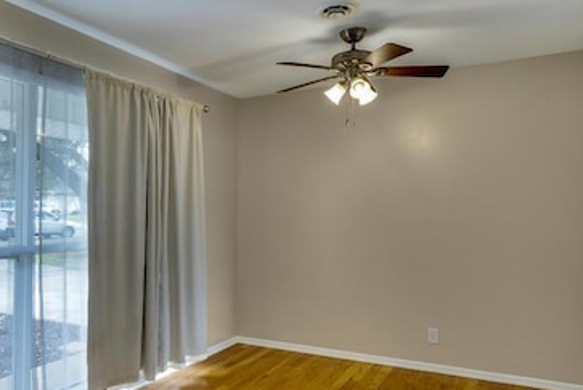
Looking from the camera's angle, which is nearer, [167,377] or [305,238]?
[167,377]

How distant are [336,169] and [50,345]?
2.90 metres

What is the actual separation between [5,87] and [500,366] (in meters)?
4.07

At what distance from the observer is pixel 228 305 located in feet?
15.6

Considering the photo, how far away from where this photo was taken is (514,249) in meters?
4.02

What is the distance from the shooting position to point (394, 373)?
13.5ft

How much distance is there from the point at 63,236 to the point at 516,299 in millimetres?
3401

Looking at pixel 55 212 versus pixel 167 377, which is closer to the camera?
pixel 55 212

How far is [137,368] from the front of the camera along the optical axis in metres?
3.24

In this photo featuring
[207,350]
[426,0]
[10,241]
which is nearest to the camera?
[10,241]

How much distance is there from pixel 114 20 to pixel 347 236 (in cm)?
270

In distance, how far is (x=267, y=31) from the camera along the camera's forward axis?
10.6ft

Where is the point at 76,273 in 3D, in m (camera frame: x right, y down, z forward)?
(-1.37, 0.50, 2.83)

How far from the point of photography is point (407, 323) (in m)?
4.28

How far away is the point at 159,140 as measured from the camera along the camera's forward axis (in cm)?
358

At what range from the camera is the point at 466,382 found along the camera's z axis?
396cm

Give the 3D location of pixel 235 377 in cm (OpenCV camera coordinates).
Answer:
(-47, 150, 381)

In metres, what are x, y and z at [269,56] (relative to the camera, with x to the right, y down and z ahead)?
(-0.20, -1.05, 3.72)

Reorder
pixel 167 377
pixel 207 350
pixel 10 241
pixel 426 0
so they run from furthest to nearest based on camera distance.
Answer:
1. pixel 207 350
2. pixel 167 377
3. pixel 426 0
4. pixel 10 241

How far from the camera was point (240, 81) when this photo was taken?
4348 millimetres

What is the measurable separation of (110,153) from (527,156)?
3.12 meters

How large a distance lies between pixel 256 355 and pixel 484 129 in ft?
9.03
